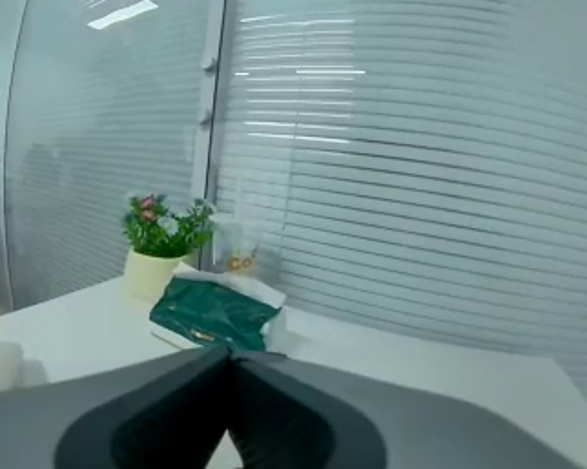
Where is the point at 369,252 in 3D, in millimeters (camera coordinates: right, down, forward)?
(127, 31, 471)

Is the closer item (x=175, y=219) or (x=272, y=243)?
(x=175, y=219)

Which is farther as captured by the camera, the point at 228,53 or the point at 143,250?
the point at 228,53

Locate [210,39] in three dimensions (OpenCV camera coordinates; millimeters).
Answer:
(-146, -383, 442)

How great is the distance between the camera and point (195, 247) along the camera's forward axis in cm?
44.9

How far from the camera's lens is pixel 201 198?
49.8 centimetres

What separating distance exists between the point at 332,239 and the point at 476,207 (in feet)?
0.79

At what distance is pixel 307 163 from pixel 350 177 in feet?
0.26

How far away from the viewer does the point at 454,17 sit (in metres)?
0.36

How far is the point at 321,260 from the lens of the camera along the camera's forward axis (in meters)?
0.49

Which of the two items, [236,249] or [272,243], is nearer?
[236,249]

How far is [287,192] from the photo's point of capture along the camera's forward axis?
49.0 centimetres

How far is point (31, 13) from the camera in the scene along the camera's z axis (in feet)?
1.92

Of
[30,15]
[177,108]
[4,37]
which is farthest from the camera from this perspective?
[4,37]

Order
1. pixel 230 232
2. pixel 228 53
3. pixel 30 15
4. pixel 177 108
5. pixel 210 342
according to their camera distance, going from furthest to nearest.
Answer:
pixel 30 15 > pixel 177 108 > pixel 228 53 > pixel 230 232 > pixel 210 342

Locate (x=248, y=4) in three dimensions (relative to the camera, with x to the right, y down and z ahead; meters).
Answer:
(-0.066, -0.450, 0.430)

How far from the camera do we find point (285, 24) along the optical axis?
427 millimetres

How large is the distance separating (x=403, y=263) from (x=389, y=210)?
90mm

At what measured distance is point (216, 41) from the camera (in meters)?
0.44

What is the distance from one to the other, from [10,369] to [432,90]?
67.5 centimetres

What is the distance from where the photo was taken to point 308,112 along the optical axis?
17.87 inches

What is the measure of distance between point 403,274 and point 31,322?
1.855 feet

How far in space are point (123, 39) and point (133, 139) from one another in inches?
11.17
